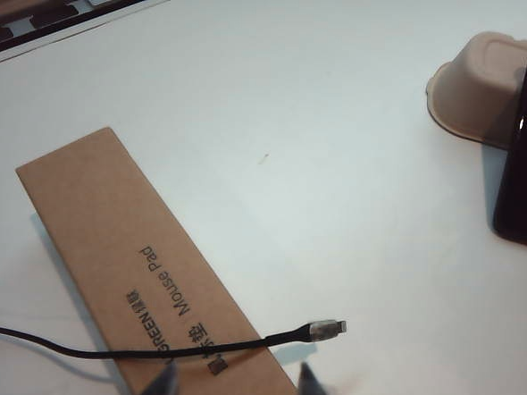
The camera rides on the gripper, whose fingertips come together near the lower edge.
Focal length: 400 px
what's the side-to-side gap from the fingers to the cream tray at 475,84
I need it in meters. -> That's 0.181 meters right.
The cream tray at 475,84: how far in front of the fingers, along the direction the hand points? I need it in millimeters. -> Close to 309 millimeters.
